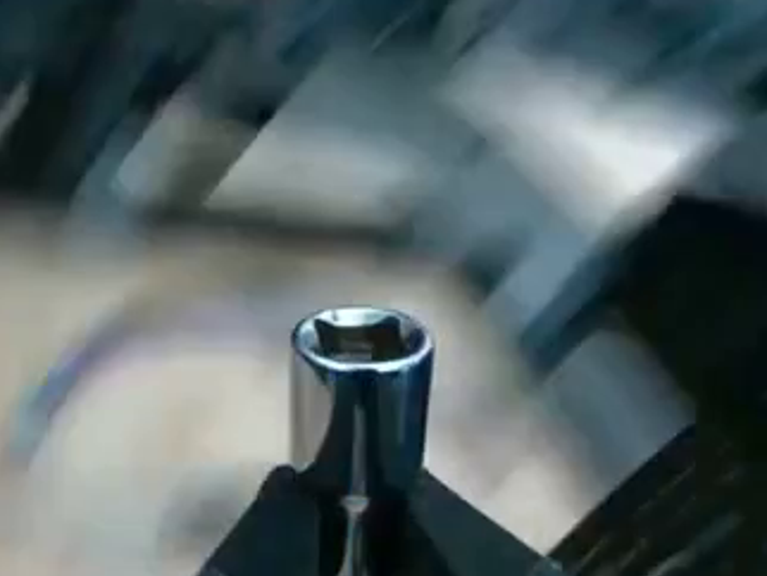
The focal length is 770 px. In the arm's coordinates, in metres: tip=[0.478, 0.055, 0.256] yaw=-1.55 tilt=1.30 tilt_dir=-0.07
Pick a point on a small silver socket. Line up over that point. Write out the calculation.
Small silver socket: pixel (363, 443)
Spot straight below the gripper: (354, 489)
Error right in the image ~ -0.007 m
Error up in the image ~ -0.012 m (as if seen from straight overhead; perspective puts the point's pixel above the landing spot)
Image right, in the arm's axes = (cos(yaw), sin(yaw)) = (cos(-1.55), sin(-1.55)) = (0.021, -1.000)
Image up, in the arm's axes = (-sin(yaw), cos(yaw)) = (1.000, 0.021)
Move = error right * image right + error up * image up = -0.007 * (0.021, -1.000) + (-0.012) * (1.000, 0.021) = (-0.012, 0.007) m
Target = tip + move = (0.478, 0.055) + (-0.012, 0.007) = (0.466, 0.062) m
Length of the move = sqrt((-0.012)**2 + 0.007**2) = 0.014 m
Lined up before the move (within 0.02 m)? 0.014 < 0.02, so yes
